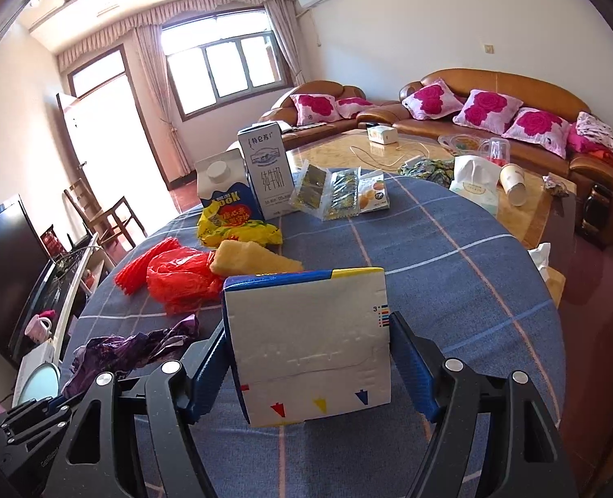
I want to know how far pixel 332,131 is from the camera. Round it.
211 centimeters
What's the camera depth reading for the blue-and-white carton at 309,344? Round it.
10 centimeters
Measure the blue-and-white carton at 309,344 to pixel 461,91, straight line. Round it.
244 centimeters
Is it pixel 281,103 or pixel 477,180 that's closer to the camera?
pixel 477,180
